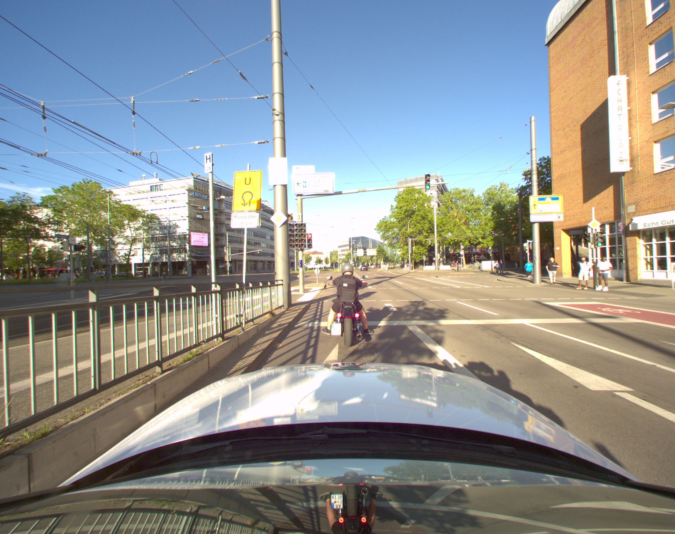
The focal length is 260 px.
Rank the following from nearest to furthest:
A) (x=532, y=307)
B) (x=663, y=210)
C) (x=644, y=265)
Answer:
(x=532, y=307) → (x=663, y=210) → (x=644, y=265)

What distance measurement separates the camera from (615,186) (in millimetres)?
16325

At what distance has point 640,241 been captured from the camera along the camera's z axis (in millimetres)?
15122

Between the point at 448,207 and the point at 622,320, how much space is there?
210ft

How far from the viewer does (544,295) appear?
11.9 metres

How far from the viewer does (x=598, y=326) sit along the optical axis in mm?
6088

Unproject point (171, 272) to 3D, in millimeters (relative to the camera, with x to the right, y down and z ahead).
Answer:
(-42730, 1318, 67250)

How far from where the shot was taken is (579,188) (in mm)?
18882

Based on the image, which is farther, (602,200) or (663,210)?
(602,200)

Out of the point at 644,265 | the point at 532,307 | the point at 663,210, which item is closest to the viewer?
the point at 532,307

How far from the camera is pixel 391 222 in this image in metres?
61.2

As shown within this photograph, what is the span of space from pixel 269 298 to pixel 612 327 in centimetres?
830

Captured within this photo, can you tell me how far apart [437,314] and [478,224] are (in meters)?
66.2

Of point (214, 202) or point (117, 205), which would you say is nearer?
point (214, 202)

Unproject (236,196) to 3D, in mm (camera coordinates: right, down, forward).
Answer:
(-2123, -1467, 5481)

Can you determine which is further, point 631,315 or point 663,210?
point 663,210

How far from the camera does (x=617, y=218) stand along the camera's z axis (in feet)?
53.6

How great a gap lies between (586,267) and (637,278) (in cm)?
447

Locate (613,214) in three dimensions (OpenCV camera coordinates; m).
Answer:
(17.92, -3.38, 16.55)

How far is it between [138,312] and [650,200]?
920 inches

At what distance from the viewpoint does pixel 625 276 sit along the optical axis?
619 inches

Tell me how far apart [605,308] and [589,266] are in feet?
24.7

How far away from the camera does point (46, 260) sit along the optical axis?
235 feet
